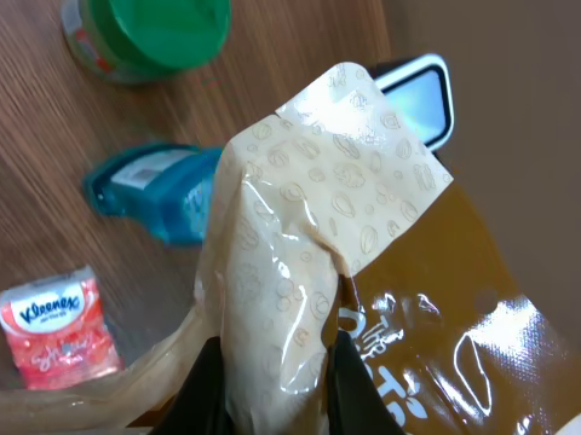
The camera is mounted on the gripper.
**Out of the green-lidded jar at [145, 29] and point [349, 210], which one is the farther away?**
The green-lidded jar at [145, 29]

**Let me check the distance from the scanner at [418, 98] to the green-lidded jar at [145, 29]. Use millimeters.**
251 millimeters

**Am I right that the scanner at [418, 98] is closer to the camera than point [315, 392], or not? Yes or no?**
No

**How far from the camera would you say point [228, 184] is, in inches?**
3.9 inches

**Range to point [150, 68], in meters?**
0.196 meters

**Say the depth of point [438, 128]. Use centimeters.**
37.6 centimeters

